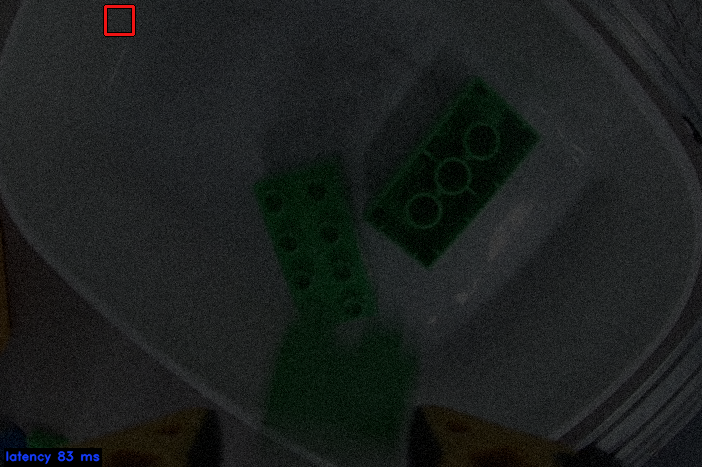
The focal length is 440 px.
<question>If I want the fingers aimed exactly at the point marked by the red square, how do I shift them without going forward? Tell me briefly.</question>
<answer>Approximately 4 in left and 3 in up.</answer>
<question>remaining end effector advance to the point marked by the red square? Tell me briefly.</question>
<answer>5 in forward.</answer>
